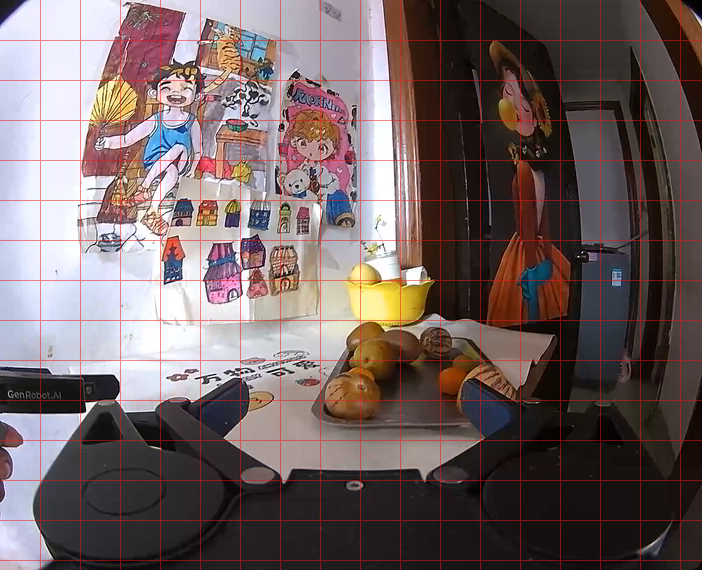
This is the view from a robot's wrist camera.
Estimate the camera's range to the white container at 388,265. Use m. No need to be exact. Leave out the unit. 0.72
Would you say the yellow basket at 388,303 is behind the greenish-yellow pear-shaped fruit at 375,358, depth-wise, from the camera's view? yes
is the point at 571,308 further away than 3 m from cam no
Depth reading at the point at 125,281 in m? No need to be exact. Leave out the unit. 0.43
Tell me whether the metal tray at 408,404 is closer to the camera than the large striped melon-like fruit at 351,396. no
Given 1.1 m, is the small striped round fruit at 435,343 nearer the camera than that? yes
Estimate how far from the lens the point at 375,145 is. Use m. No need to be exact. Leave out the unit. 0.85
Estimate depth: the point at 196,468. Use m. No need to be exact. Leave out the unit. 0.05
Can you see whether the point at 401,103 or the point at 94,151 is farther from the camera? point at 401,103
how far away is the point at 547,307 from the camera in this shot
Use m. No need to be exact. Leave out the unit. 1.21
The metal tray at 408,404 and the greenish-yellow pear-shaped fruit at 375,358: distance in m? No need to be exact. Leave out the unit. 0.07
